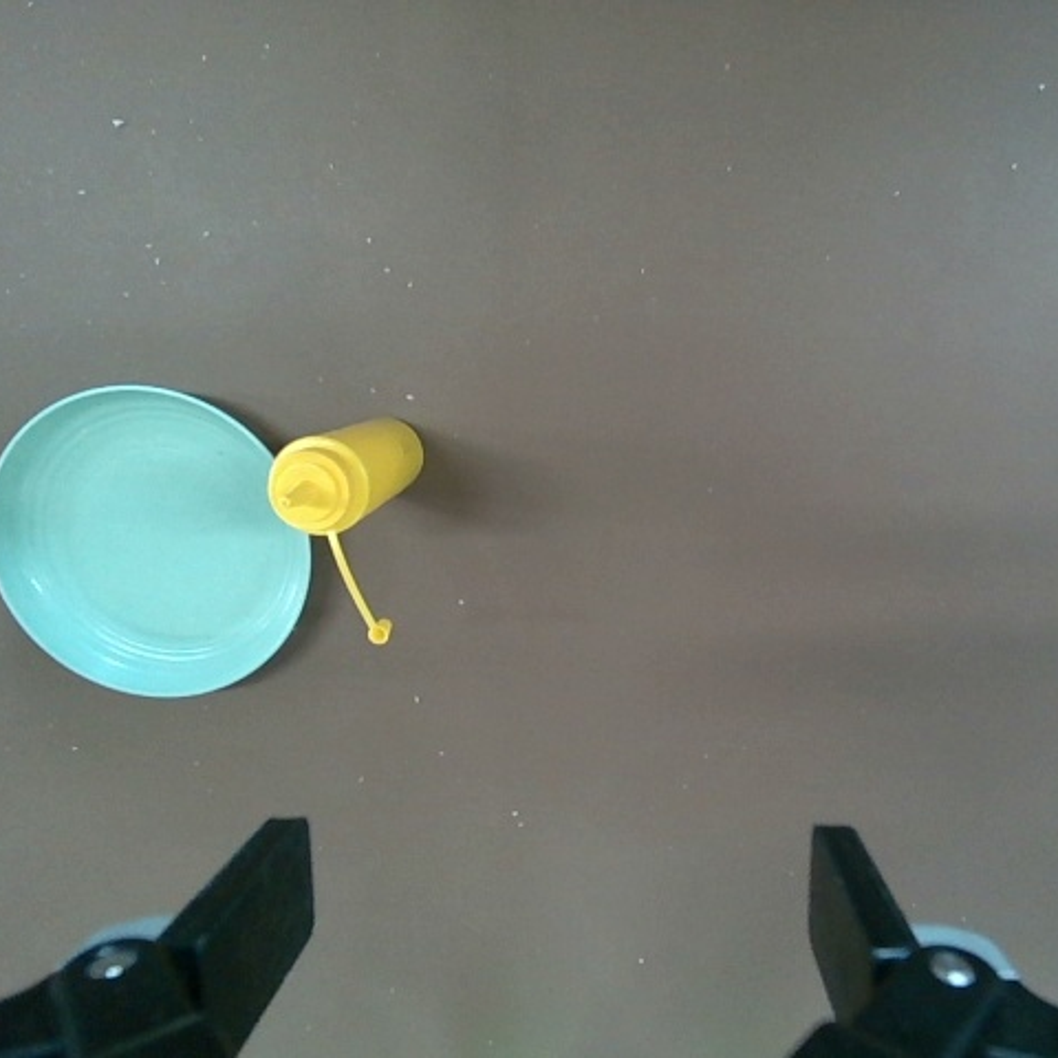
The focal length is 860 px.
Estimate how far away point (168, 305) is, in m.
0.516
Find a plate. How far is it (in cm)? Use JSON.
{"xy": [146, 563], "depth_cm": 54.5}
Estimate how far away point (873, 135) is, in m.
0.505
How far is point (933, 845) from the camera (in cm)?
61.1
